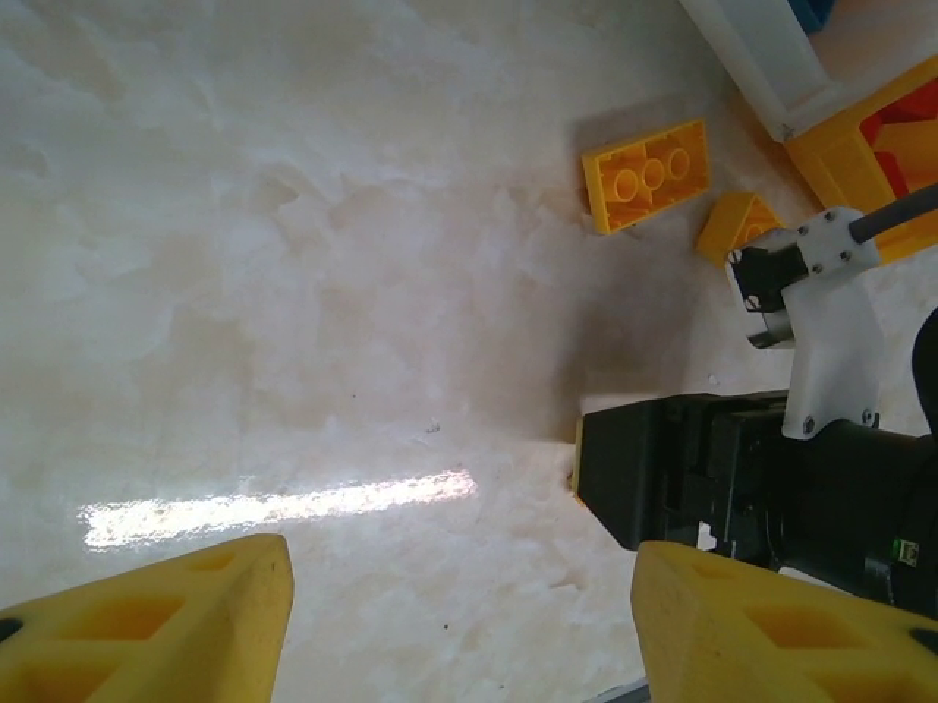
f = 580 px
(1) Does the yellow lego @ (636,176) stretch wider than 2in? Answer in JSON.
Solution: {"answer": false}
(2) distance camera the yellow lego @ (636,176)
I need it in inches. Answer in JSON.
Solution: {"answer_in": 9}
